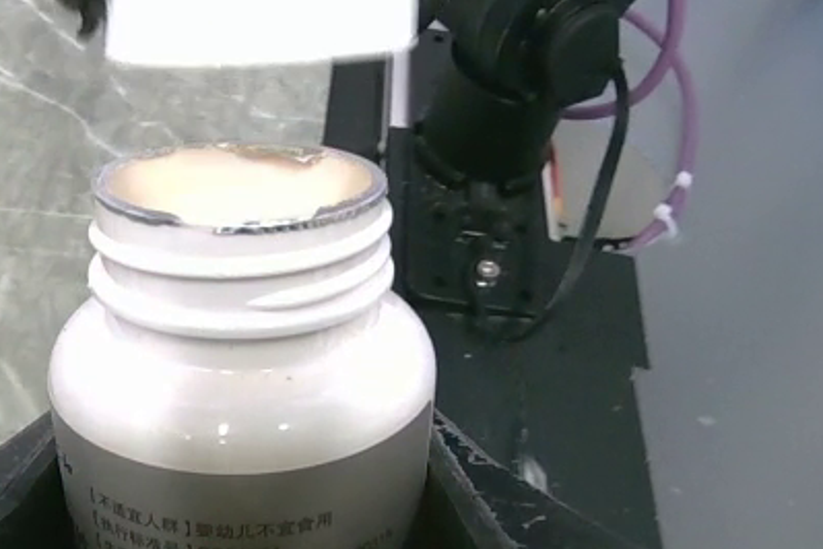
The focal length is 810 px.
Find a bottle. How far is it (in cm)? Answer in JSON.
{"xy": [242, 380], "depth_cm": 8.7}
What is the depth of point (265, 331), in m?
0.084
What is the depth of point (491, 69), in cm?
32.5
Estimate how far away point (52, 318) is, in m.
0.343
